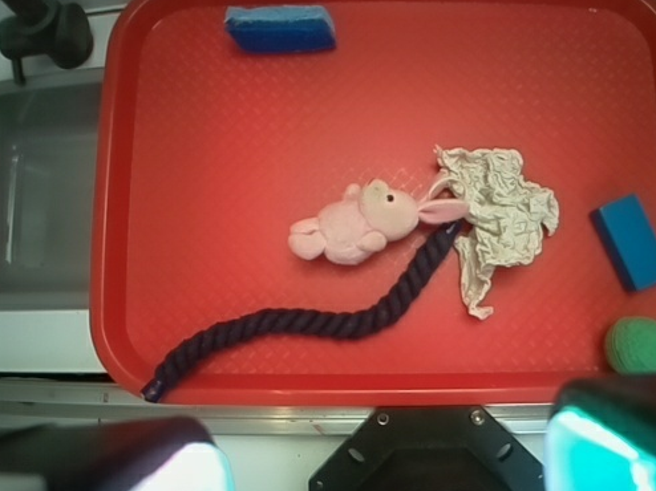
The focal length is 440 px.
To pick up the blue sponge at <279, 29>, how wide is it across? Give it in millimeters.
30 millimeters
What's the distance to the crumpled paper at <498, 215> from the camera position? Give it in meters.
0.266 meters
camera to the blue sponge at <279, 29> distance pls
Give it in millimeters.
281 millimeters
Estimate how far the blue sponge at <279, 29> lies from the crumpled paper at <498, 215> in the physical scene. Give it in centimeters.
18.8 centimeters
